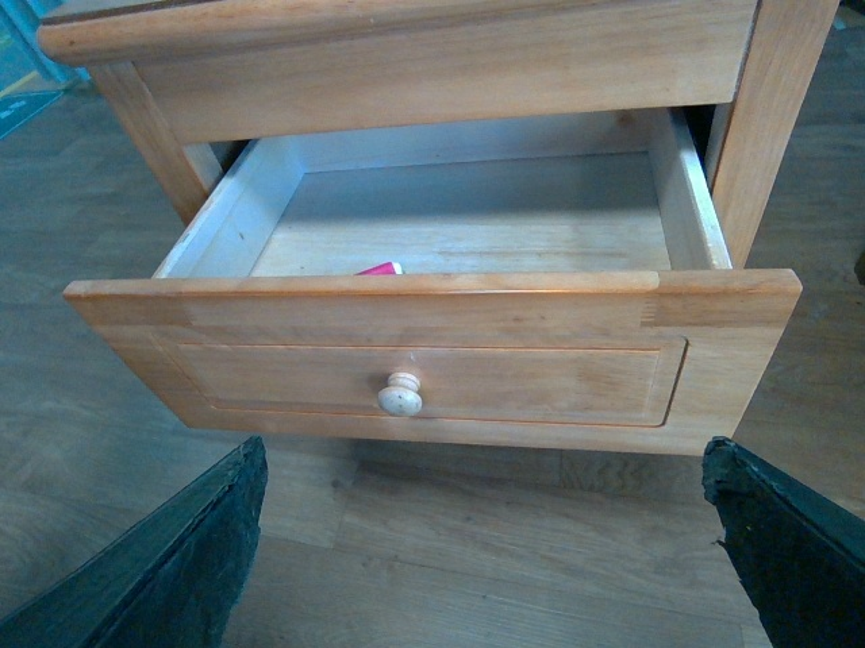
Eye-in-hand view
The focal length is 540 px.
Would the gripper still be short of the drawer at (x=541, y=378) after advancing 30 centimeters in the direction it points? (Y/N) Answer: N
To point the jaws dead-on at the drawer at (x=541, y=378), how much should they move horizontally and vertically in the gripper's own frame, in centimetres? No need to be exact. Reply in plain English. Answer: To line the gripper up with the drawer at (x=541, y=378) in its own frame, it should move 5 centimeters to the right and 10 centimeters down.
